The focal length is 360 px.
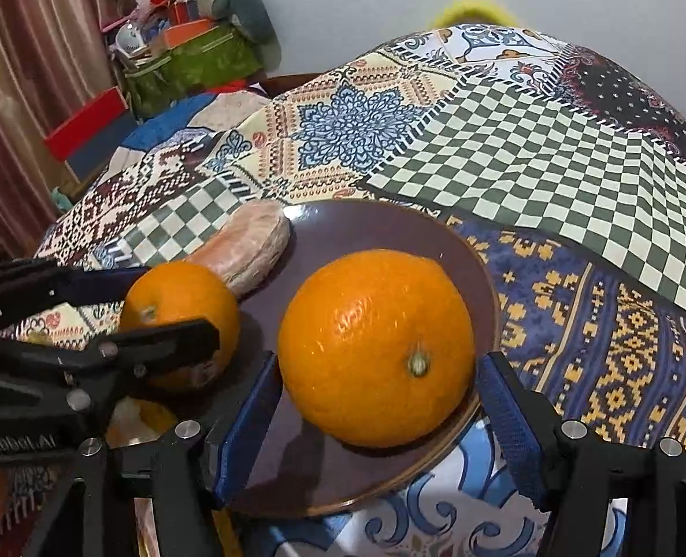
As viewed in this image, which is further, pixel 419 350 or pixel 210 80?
pixel 210 80

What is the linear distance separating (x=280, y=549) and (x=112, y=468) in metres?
0.08

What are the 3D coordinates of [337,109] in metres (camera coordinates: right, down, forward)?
(-0.008, -0.171, 0.335)

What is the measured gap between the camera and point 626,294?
0.15 m

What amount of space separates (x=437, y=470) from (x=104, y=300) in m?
0.17

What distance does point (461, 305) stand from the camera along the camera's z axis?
115 mm

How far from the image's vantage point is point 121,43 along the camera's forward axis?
121.3cm

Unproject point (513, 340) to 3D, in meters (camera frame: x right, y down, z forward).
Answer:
(0.077, 0.029, 0.149)

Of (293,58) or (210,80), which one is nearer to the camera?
(210,80)

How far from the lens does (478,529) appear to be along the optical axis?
97mm

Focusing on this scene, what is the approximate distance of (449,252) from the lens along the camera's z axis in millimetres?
181

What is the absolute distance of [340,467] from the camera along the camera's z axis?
0.12 m

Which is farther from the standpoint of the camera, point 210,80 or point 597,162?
point 210,80

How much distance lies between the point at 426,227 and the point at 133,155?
886 millimetres

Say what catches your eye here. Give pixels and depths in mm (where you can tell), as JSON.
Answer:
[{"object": "striped curtain", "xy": [13, 62]}, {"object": "plate", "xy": [389, 229], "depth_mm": 208}]

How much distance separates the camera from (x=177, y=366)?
0.12 metres

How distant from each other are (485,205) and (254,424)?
0.631 feet

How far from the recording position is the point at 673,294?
14.3 cm
